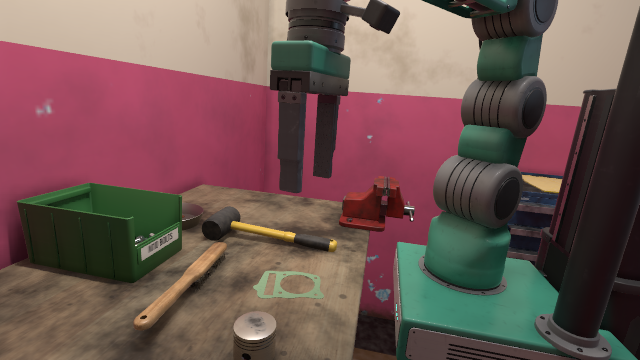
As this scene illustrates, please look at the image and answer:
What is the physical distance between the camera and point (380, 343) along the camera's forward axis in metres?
1.713

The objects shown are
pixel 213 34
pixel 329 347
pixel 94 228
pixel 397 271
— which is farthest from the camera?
pixel 213 34

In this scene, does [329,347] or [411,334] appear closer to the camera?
[329,347]

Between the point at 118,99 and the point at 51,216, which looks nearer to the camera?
the point at 51,216

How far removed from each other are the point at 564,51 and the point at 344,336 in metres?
1.652

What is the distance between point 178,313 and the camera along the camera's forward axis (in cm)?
49.9

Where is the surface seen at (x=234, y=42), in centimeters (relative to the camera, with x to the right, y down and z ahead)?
(-36.0, -57.9, 134.1)

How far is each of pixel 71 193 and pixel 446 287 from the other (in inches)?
30.38

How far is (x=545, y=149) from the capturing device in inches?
60.64

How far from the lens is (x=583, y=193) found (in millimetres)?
558

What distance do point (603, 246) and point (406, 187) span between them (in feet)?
4.306

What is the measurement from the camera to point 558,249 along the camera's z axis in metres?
0.608

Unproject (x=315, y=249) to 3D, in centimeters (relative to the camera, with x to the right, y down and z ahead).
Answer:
(-1.1, 16.3, 74.8)

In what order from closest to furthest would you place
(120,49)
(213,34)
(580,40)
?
(120,49) < (213,34) < (580,40)

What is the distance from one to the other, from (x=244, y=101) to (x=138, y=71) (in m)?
0.667

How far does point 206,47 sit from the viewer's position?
3.757 ft

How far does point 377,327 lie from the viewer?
1835 mm

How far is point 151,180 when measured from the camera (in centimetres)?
94.7

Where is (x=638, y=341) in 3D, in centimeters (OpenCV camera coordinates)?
(48.6, 24.6, 48.6)

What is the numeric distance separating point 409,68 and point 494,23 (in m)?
1.123

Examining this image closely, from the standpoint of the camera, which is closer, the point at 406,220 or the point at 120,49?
the point at 120,49

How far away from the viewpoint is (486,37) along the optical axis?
0.547 metres

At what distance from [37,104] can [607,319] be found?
1060mm
